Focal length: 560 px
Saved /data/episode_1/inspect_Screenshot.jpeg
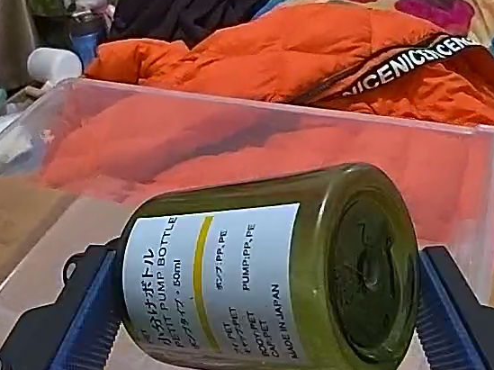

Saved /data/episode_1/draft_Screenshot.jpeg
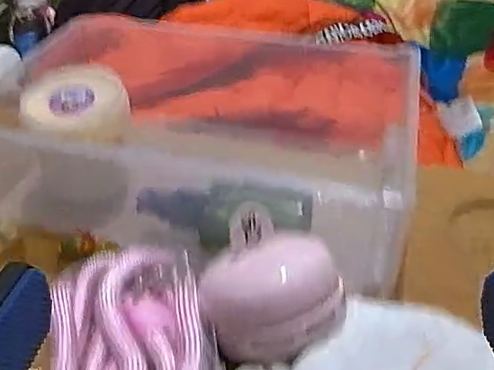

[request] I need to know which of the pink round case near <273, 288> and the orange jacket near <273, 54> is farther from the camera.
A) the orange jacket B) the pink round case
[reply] A
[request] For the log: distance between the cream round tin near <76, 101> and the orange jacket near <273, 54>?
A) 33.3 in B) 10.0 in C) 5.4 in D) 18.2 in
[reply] C
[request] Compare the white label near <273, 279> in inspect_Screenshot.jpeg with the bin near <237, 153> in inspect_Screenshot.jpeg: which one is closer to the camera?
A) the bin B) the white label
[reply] B
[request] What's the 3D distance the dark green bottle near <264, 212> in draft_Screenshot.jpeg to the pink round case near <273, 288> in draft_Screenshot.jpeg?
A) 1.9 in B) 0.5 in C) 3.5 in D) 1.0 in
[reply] A
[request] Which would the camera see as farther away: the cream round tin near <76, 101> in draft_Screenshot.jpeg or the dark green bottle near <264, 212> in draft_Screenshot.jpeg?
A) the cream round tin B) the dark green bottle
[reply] A
